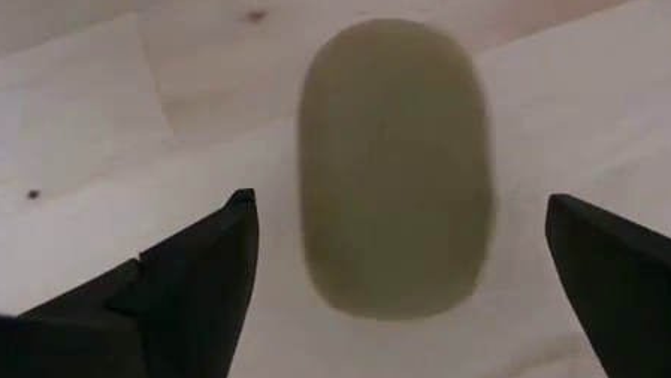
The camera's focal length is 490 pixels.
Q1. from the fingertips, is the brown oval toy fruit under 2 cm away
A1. no

